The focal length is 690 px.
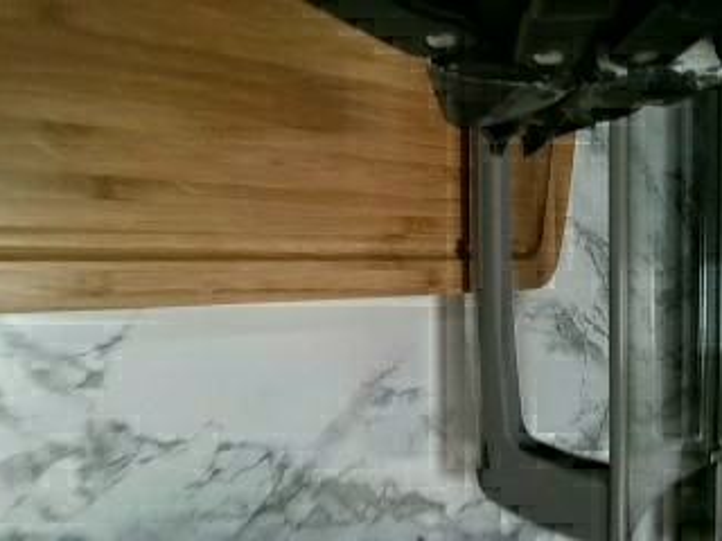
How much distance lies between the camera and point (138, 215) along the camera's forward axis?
221 millimetres

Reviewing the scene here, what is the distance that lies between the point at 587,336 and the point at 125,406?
9.66 inches

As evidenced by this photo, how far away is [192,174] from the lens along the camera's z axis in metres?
0.230

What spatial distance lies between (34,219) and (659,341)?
0.347 meters

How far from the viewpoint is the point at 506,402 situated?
0.924 ft

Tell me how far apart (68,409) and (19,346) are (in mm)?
25

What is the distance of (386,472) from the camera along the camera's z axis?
29.7 centimetres

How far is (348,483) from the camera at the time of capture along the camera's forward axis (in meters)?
0.286

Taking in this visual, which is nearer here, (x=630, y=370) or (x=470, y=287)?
(x=630, y=370)

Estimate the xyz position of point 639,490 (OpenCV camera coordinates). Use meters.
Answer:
(0.108, 0.085, 0.267)

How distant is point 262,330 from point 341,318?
0.035 meters

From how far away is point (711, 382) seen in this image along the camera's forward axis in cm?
39.6

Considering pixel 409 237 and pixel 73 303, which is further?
pixel 409 237

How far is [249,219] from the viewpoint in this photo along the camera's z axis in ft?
0.791

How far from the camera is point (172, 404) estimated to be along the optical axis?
0.801 ft

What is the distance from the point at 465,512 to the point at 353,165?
17.2 cm

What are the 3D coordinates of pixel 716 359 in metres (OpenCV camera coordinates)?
(0.205, 0.051, 0.395)

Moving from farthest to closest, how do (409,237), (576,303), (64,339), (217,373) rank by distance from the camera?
1. (576,303)
2. (409,237)
3. (217,373)
4. (64,339)

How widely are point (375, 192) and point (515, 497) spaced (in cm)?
13.5

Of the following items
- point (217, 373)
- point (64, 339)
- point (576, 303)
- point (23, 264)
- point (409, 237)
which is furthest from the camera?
point (576, 303)

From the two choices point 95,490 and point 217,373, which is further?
point 217,373

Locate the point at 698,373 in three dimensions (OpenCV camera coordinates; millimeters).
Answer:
(200, 61, 406)

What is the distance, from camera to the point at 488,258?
11.17 inches
